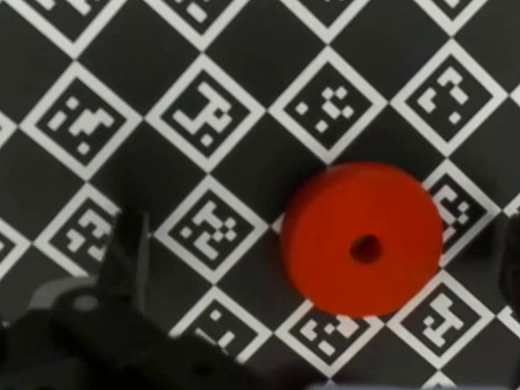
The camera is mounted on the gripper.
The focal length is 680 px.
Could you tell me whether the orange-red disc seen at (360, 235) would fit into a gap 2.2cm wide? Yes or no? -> no
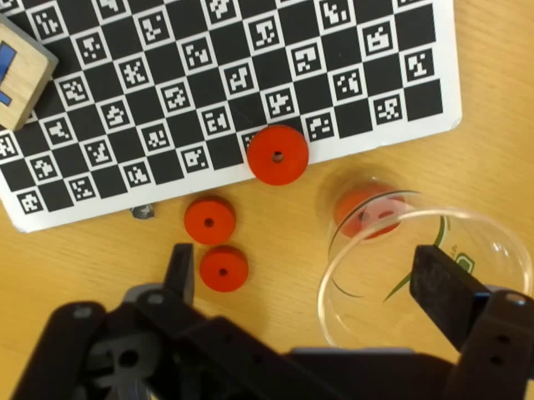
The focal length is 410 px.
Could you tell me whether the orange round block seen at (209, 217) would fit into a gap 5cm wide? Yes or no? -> yes
